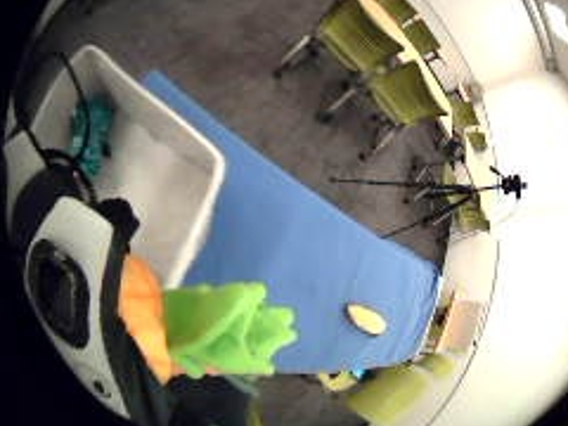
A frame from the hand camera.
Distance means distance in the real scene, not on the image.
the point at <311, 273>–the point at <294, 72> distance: 137.0 cm
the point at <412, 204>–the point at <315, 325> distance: 150.3 cm
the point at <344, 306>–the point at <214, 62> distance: 144.2 cm
